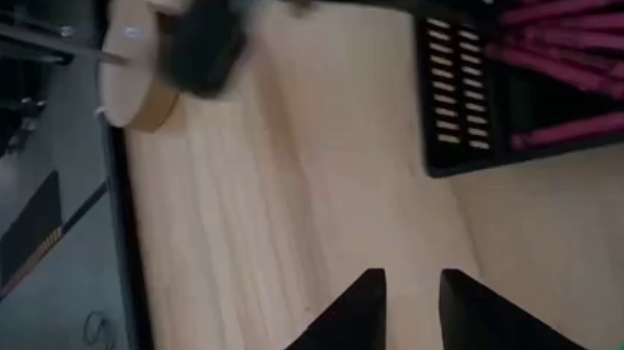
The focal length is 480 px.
Please give distance of point column 599, row 57 from point column 125, row 292. In m, please.
The 3D distance between point column 599, row 57 and point column 125, row 292 comes to 0.496 meters.

Ranking point column 599, row 57 and point column 125, row 292 by distance from the camera, which comes out farther?
Between point column 125, row 292 and point column 599, row 57, the one that lies farther from the camera is point column 125, row 292.

Which object, point column 115, row 83 or point column 587, row 285, has more distance to the camera?
Depth comparison of point column 115, row 83 and point column 587, row 285: the farther is point column 115, row 83.

In this picture, how far from the camera is point column 250, row 249? In m, please.
The z-distance from the camera to point column 250, row 249 is 0.411 meters.

Point column 250, row 249 is how far from point column 462, row 52? In m, please.
The Euclidean distance from point column 462, row 52 to point column 250, row 249 measures 0.242 meters.

How far is point column 546, row 181 away from point column 115, row 83? In m, please.
distance from point column 546, row 181 to point column 115, row 83 is roughly 0.489 meters

How much distance separates the camera from point column 546, row 181? In m, please.
Point column 546, row 181 has a depth from the camera of 0.234 meters.

